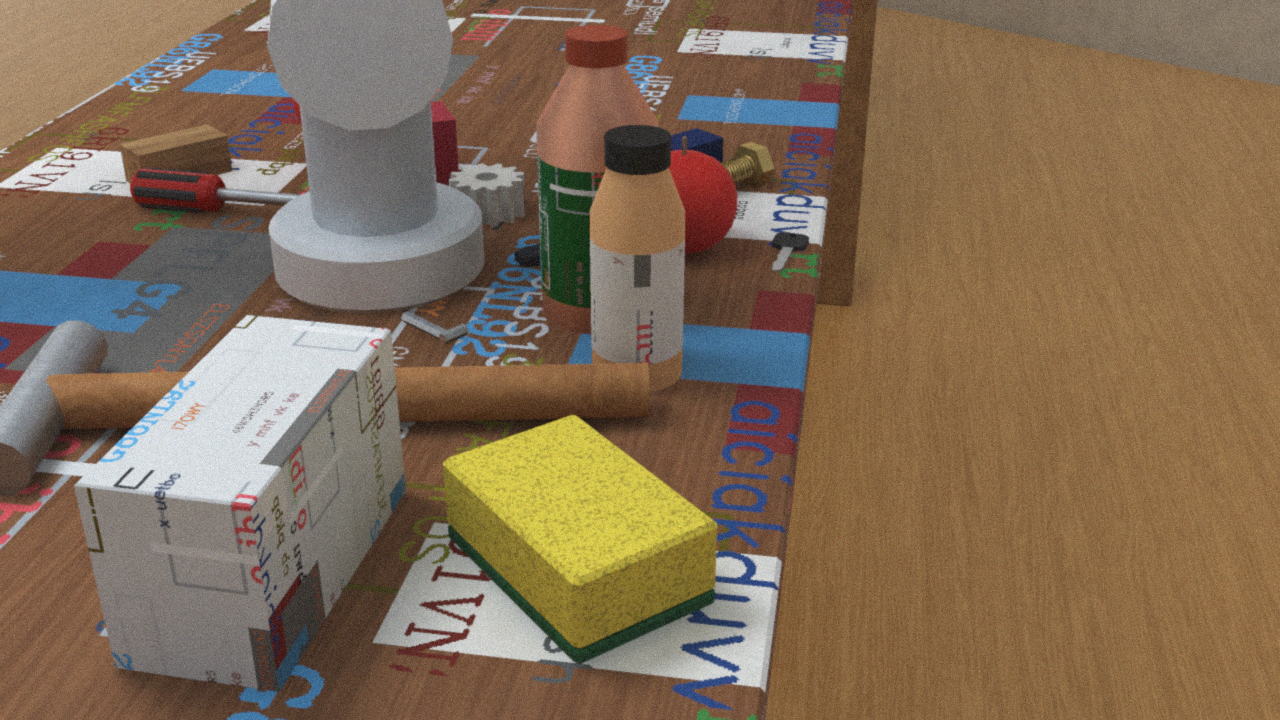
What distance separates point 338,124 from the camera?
68.3cm

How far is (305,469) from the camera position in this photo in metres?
0.474

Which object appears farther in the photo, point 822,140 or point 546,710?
point 822,140

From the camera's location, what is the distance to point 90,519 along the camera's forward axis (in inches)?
17.74

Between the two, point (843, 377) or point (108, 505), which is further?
point (843, 377)

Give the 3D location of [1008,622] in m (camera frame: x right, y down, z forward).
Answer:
(0.460, 0.328, 1.727)

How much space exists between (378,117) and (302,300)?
111 millimetres

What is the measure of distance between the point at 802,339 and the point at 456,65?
53.7cm

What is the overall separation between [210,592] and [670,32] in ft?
2.839

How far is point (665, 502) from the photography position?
50.8 cm

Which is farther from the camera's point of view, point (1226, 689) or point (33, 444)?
point (1226, 689)

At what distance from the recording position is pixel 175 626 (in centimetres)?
46.6

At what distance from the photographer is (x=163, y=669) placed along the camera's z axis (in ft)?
1.564

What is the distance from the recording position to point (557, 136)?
66.4 centimetres

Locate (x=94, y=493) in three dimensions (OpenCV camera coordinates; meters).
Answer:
(-0.176, 0.043, 0.445)

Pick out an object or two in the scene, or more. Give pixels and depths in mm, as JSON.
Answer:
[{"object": "gear", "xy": [493, 191], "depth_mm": 822}, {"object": "box", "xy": [246, 501], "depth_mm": 436}]

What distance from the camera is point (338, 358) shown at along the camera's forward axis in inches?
20.49

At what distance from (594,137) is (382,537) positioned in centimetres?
22.2
